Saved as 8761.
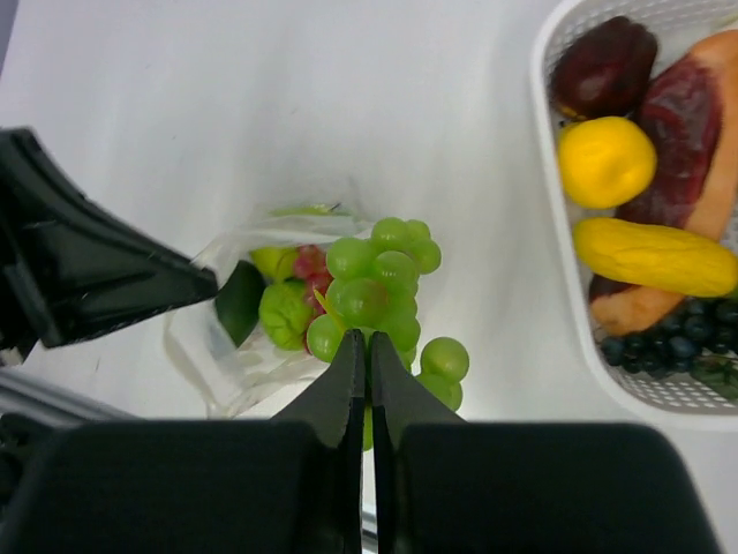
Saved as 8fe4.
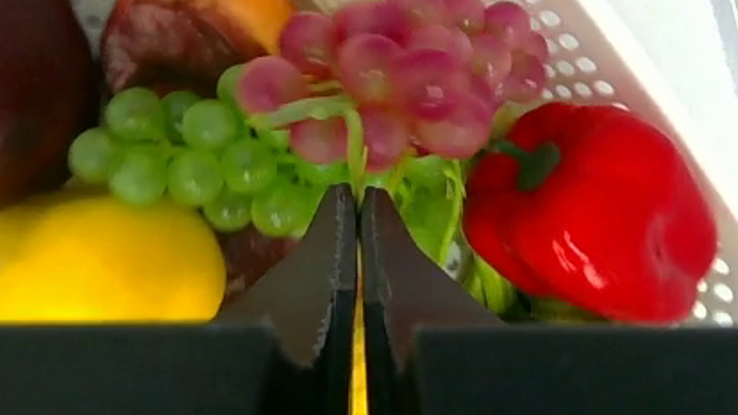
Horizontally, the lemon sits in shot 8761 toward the right.
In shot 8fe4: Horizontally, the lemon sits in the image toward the left.
